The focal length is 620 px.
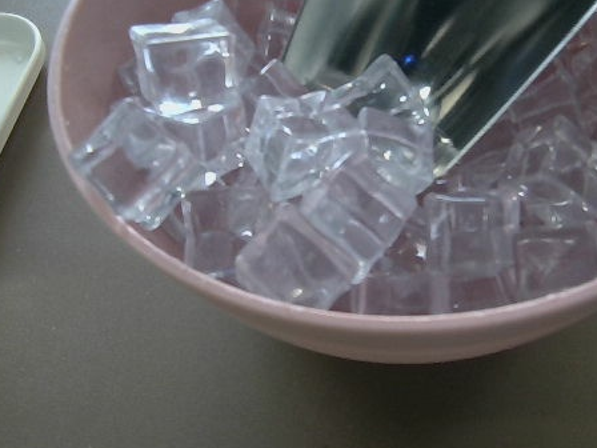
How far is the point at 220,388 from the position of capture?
0.223m

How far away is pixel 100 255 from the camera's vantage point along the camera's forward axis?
0.855ft

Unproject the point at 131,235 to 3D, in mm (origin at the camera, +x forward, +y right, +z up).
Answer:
(142, -37, -3)

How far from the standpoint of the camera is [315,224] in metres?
0.165

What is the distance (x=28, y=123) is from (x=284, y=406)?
190 millimetres

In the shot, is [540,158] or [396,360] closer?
[396,360]

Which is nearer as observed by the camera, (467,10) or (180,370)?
(467,10)

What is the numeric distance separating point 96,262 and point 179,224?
0.308ft

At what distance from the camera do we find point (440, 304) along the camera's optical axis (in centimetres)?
16.1

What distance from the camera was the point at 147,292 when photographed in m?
0.248

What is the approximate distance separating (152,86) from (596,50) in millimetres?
144

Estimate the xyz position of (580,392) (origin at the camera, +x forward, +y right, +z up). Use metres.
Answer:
(0.203, 0.095, -0.057)

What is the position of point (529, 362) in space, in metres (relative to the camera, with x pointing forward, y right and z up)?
(0.211, 0.080, -0.048)

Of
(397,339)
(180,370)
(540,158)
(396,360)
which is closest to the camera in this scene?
(397,339)

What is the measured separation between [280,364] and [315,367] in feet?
0.041

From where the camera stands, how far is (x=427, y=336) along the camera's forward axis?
0.124 metres

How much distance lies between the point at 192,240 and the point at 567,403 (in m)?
0.134

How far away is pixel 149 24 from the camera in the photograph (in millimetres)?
214

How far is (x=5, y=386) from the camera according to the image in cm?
23.5

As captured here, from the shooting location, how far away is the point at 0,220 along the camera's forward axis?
277 millimetres

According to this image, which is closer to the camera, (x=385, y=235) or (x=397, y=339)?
(x=397, y=339)

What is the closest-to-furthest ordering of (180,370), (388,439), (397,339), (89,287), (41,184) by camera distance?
(397,339) → (388,439) → (180,370) → (89,287) → (41,184)

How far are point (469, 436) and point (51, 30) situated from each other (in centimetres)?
29.4
